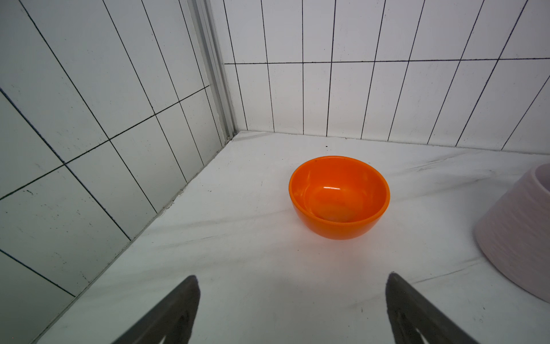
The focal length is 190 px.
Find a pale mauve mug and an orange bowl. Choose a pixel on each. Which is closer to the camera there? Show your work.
Pale mauve mug: at (512, 230), depth ≈ 17.8 cm
Orange bowl: at (339, 191), depth ≈ 26.6 cm
Depths: 17.8 < 26.6
Closer to the camera: pale mauve mug
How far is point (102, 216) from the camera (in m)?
0.267
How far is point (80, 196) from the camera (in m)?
0.241
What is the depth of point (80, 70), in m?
0.228
